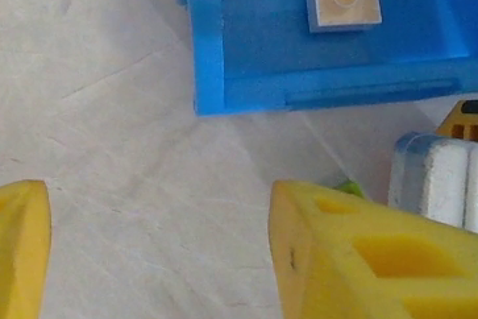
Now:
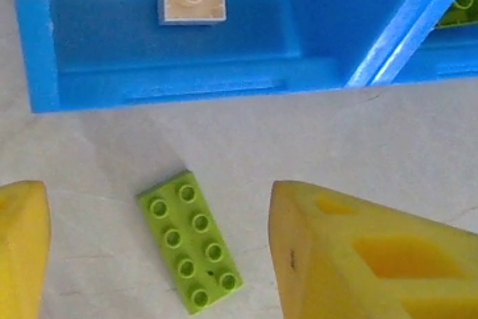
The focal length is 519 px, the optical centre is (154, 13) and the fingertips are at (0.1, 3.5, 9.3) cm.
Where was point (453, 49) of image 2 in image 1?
out of view
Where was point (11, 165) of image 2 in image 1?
[171, 172]
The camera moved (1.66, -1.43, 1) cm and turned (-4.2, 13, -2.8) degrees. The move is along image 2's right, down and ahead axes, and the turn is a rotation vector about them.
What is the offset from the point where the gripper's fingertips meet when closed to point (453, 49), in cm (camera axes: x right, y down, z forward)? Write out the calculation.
Same point in image 1: out of view, so can't triangulate
Depth ~ 25.4 cm
Right of the camera ~ 14.8 cm
Down from the camera ~ 1.8 cm
From the fingertips = (right, down, depth) - fingertips = (14.8, 1.8, 25.4) - (0.1, 3.5, 9.3) = (14.7, -1.7, 16.1) cm
Would closing now pinch that exact spot? no
